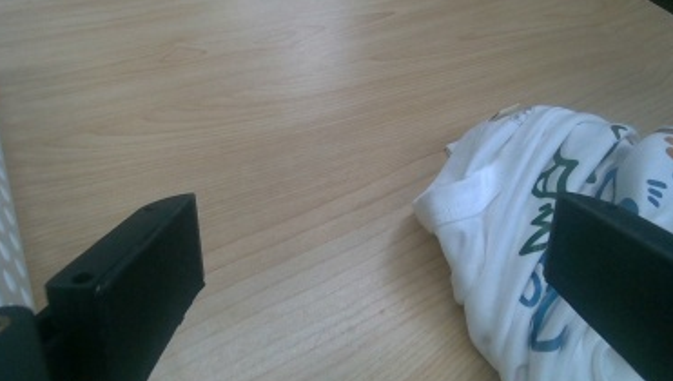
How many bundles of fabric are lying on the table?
There is one bundle of fabric on the table.
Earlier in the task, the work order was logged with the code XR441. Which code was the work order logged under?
XR441
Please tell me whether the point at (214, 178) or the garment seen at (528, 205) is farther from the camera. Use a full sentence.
Of the two, the point at (214, 178) and the garment seen at (528, 205), the farther is the point at (214, 178).
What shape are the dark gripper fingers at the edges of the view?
Blocky and roughly rectangular
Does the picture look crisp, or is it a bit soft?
It looks a bit soft and grainy, without much fine detail.
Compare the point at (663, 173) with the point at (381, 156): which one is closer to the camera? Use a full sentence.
When the point at (663, 173) and the point at (381, 156) are compared by distance to the camera, the closer is the point at (663, 173).
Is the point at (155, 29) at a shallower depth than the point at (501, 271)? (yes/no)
no
